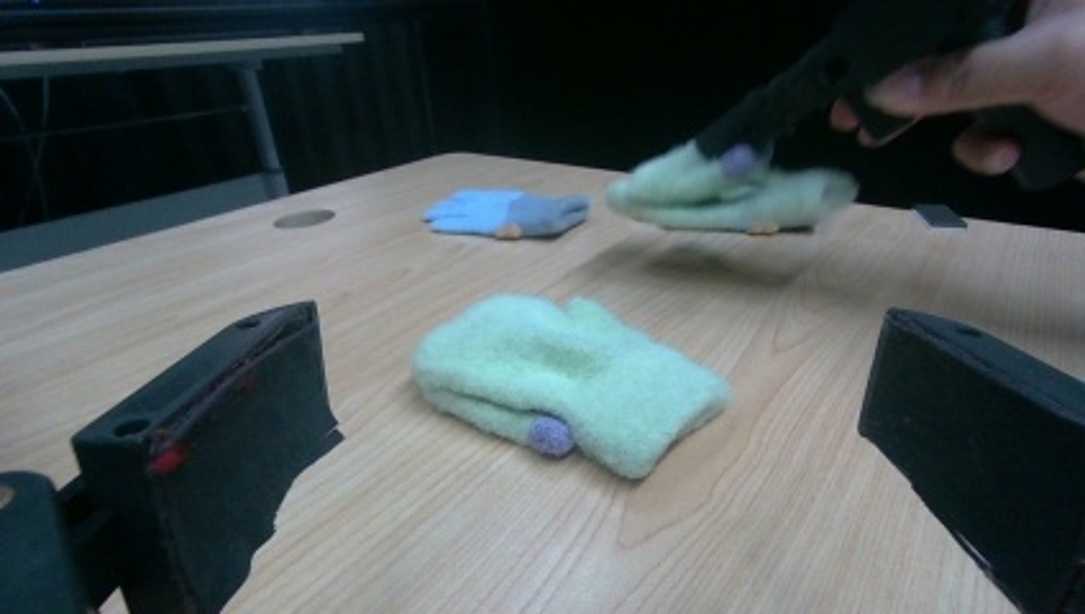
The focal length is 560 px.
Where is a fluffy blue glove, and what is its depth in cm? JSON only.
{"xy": [502, 213], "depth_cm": 41.2}
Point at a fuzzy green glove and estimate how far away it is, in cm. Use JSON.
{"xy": [536, 369], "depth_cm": 20.8}
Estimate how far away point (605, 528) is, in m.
0.165
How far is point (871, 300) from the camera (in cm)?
28.1
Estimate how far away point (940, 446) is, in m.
0.073
